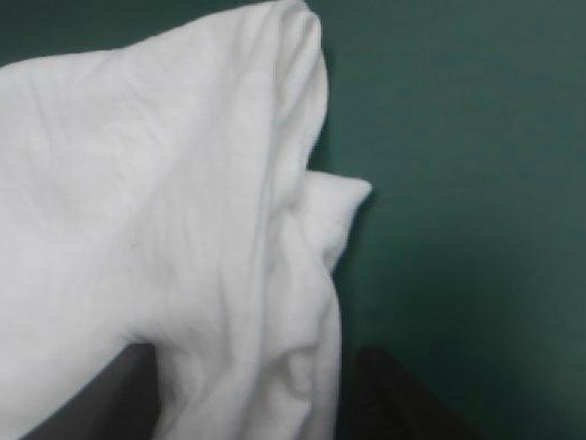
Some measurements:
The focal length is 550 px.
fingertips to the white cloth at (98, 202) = 62 millimetres
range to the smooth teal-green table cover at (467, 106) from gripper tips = 75 millimetres
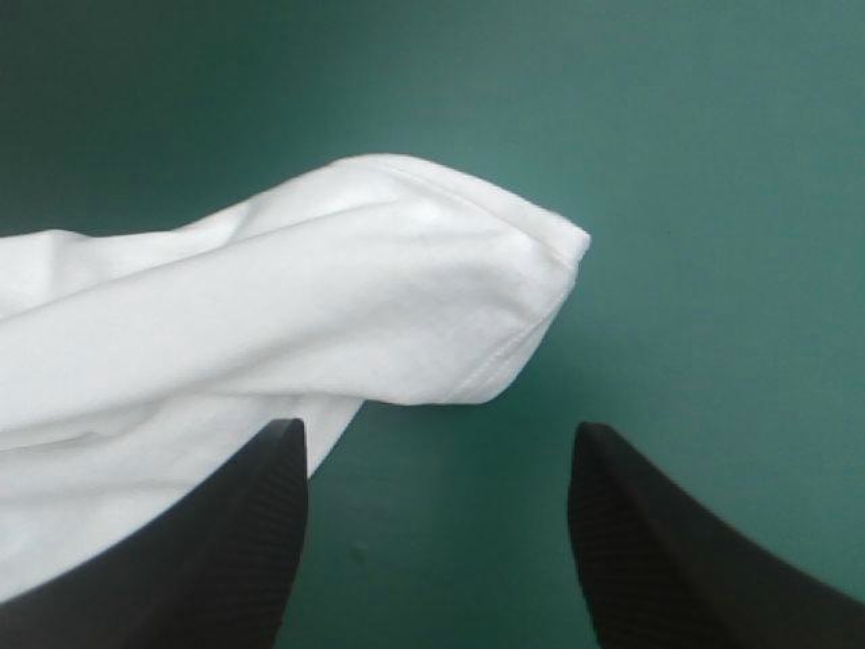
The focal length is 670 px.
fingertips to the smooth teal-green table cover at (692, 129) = 160 millimetres
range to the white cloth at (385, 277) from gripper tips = 99 millimetres
